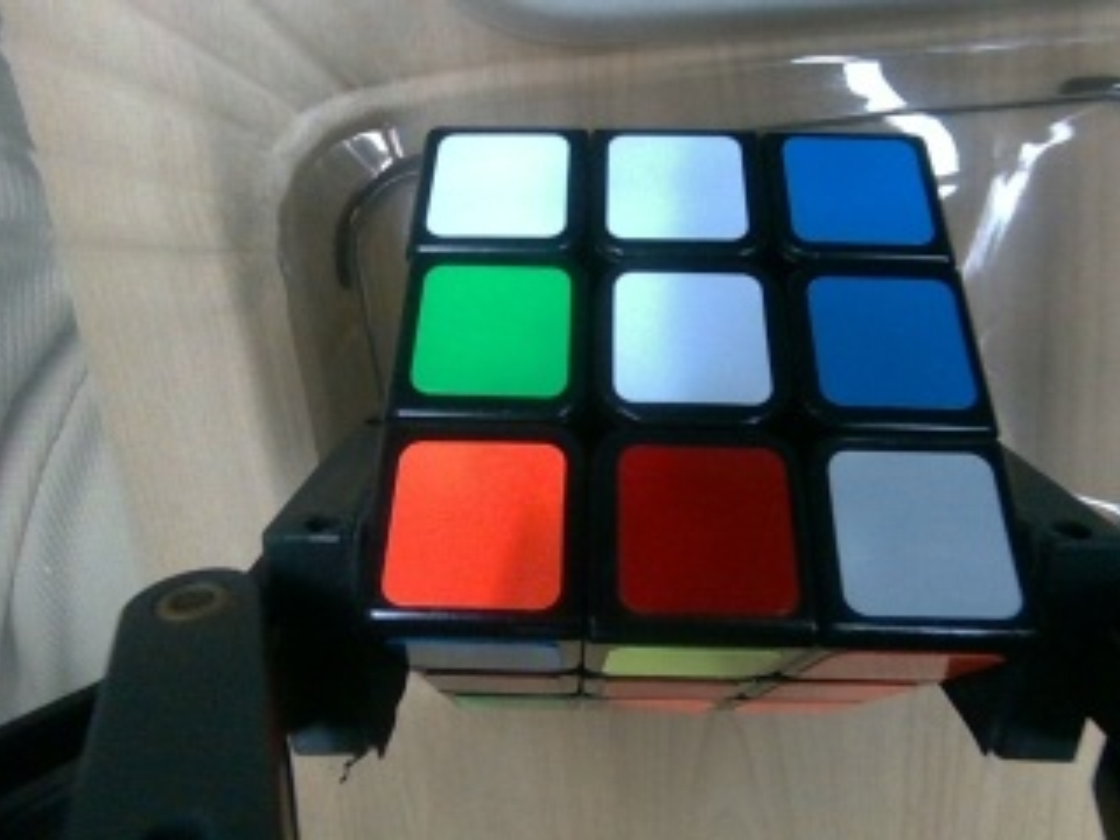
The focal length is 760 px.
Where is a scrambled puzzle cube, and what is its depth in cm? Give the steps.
Pixel: (687, 376)
Opposite edges: (386, 420), (995, 420)
Size in the image = 995 - 386 = 609 px
Actual size ~ 5.9 cm
Distance from the camera = focal length * actual size / size in the image = 760 * 5.9 / 609 = 7.4 cm
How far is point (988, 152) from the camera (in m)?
0.15
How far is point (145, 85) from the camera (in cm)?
14.2
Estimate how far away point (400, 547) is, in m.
0.07
